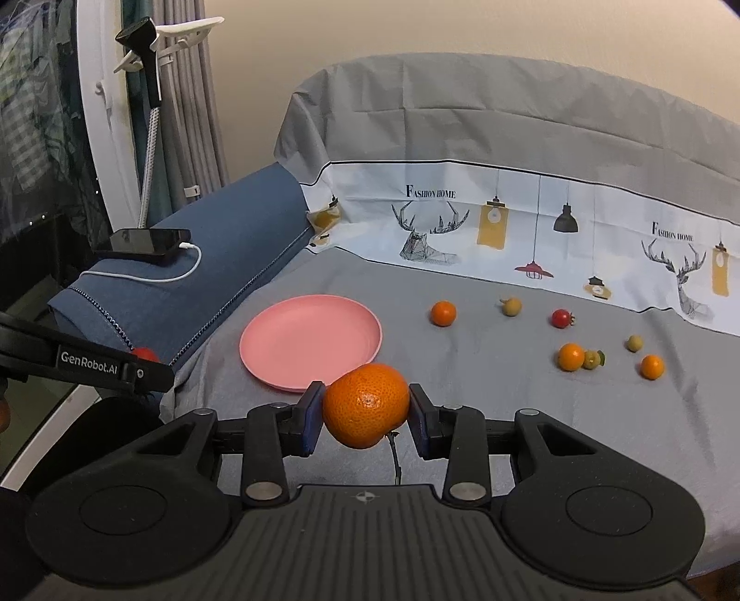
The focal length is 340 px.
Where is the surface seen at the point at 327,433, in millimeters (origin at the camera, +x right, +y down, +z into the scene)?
(-46, 140, 374)

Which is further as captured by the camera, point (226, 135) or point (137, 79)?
point (226, 135)

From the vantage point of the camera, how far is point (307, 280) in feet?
2.043

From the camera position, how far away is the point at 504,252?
0.687 m

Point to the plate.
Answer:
[287,337]

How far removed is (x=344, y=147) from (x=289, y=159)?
14.5 cm

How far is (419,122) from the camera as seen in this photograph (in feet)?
2.255

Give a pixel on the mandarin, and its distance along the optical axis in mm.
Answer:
[366,404], 118 mm

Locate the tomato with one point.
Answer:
(144, 354)

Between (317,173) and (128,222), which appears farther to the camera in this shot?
(128,222)

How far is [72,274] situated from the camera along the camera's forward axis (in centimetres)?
162.1

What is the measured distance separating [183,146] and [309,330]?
73.6 cm

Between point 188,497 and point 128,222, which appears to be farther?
point 128,222

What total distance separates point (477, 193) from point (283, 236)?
42.7cm

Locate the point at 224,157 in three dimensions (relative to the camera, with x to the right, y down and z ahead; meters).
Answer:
(-0.519, -0.554, 1.093)

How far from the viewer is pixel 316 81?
710 mm

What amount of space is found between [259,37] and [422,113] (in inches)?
25.55

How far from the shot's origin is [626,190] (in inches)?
23.24

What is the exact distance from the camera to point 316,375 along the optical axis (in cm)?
44.0

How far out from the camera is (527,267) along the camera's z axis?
0.645 m
